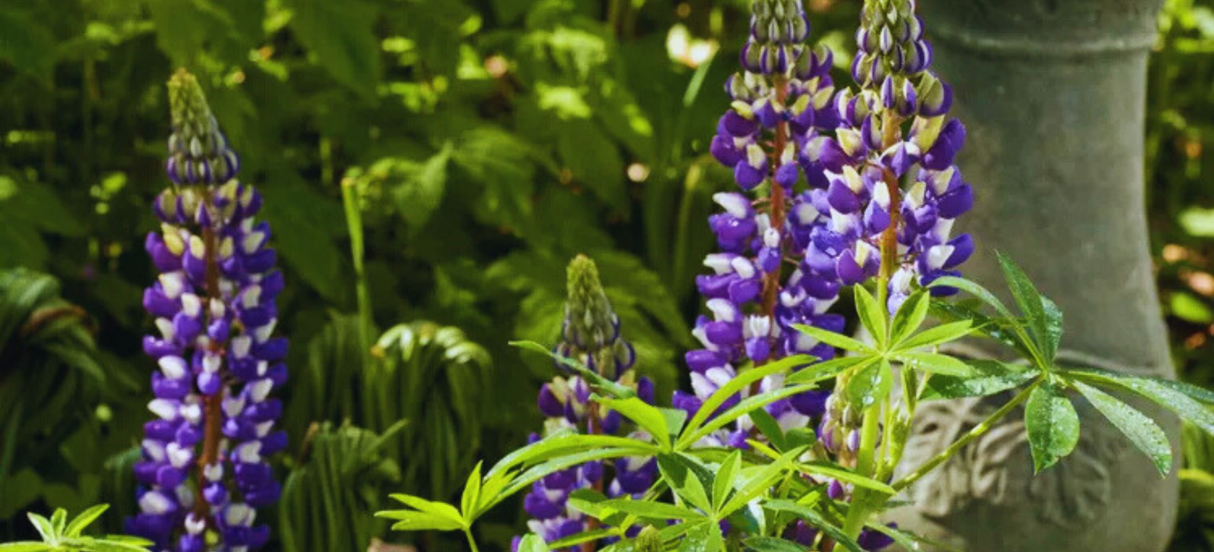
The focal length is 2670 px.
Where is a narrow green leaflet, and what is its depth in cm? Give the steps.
Location: (566, 448)
Edges: (489, 468), (656, 445)
Span in pixels = √((656 − 489)² + (468 − 445)²) = 169 px
Actual span ≈ 6.9 cm
Distance = focal length × actual span ÷ span in pixels = 2670 × 6.9 ÷ 169 = 109.0 cm
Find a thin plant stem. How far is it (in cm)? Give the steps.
Location: (357, 260)
Edges: (347, 179), (368, 348)
Span in pixels = √((368 − 347)² + (348 − 179)²) = 170 px
Actual span ≈ 10.3 cm
Distance = focal length × actual span ÷ span in pixels = 2670 × 10.3 ÷ 170 = 161.8 cm
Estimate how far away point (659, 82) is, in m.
2.010
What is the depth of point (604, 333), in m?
1.273
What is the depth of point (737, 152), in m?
1.279
